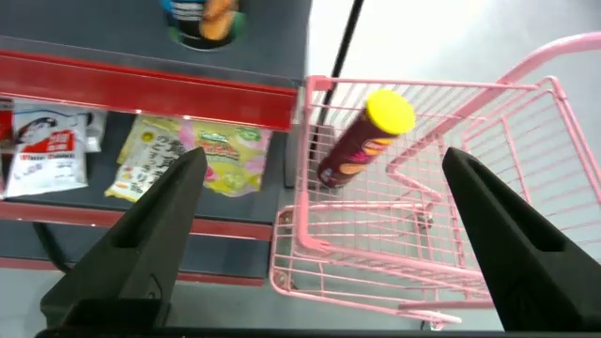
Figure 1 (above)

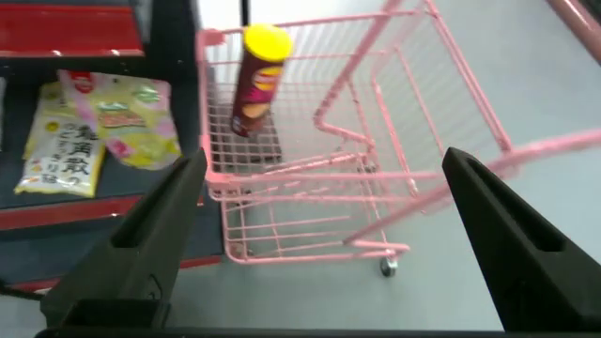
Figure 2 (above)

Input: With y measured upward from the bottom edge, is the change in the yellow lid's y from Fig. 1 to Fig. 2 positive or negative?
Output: positive
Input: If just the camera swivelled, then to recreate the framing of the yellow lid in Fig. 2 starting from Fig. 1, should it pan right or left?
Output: right
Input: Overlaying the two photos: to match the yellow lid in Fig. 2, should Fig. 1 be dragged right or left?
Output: left
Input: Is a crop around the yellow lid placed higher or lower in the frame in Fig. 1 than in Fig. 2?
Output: lower
